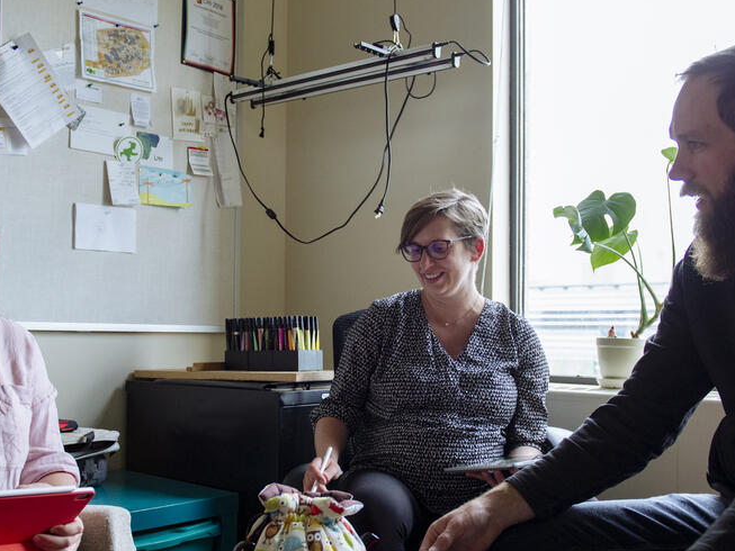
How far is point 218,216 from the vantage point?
9.27 ft

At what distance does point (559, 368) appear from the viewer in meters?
2.53

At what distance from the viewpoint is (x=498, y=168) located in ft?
8.59

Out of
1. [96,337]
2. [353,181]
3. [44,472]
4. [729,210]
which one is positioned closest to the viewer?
[729,210]

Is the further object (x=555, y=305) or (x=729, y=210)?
(x=555, y=305)

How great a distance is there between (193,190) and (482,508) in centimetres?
177

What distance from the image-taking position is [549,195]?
8.61ft

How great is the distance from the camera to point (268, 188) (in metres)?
3.05

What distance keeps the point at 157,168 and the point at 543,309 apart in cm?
127

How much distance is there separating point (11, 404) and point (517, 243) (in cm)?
166

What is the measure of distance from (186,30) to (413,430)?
1603mm

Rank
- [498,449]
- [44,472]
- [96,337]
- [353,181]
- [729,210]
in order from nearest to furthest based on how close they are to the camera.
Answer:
[729,210] < [44,472] < [498,449] < [96,337] < [353,181]

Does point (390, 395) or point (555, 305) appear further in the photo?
point (555, 305)

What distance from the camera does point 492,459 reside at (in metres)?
1.84

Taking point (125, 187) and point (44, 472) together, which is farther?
point (125, 187)

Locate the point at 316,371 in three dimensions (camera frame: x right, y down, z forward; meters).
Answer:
(-0.14, 0.26, 2.27)

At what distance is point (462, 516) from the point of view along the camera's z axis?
125cm

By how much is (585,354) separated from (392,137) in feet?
3.07

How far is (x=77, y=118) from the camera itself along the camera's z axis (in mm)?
2403

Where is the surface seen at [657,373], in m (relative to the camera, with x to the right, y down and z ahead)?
(0.45, 0.15, 1.33)

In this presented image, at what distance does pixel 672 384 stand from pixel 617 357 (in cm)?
91

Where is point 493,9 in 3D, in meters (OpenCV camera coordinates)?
(0.38, -0.80, 2.61)

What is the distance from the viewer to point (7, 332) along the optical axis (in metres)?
1.55
